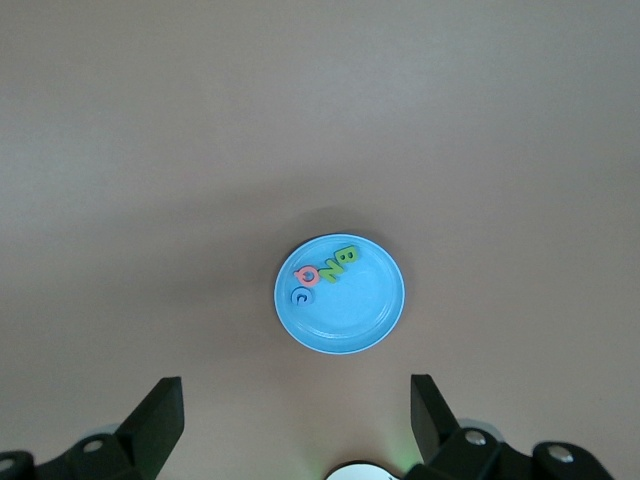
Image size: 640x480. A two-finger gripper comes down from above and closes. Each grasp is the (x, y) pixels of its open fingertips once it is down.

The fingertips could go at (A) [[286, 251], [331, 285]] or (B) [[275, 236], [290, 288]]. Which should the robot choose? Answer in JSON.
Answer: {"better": "A", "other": "finger_hits_object"}

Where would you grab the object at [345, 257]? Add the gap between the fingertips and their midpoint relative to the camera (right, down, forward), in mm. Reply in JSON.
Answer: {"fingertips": [[282, 257], [333, 283]], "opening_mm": 90, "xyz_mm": [-22, 45, 600]}

